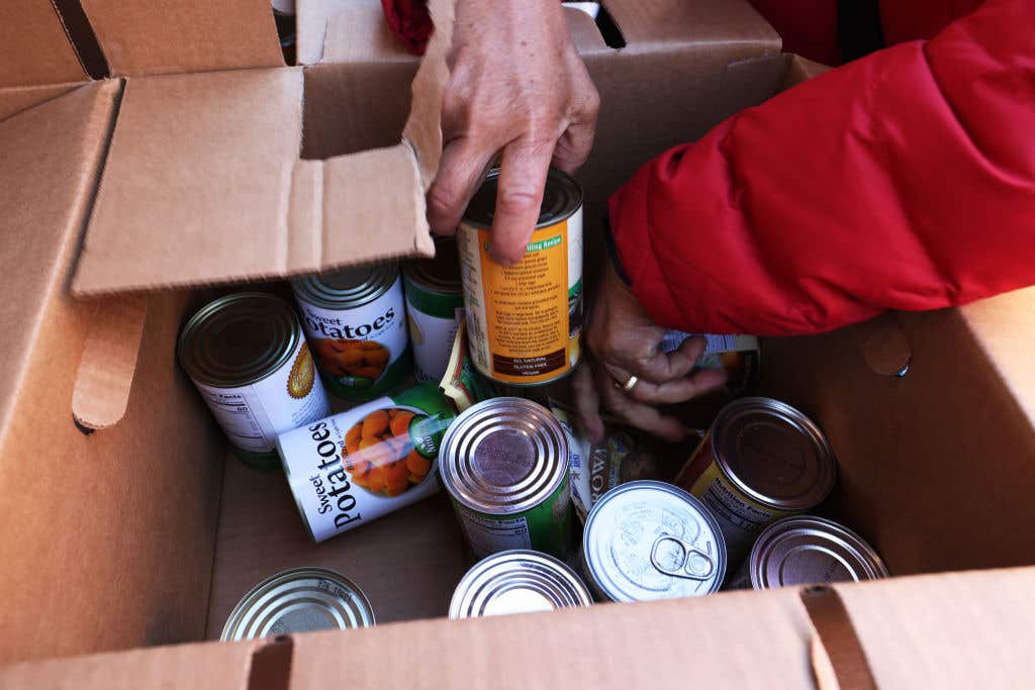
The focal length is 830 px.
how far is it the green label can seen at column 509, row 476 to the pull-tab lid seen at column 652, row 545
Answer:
8.2 centimetres
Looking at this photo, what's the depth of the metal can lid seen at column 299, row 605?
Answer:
44.7 centimetres
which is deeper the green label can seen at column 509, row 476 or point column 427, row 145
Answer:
the green label can seen at column 509, row 476
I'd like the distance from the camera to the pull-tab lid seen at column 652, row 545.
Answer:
42.8 centimetres
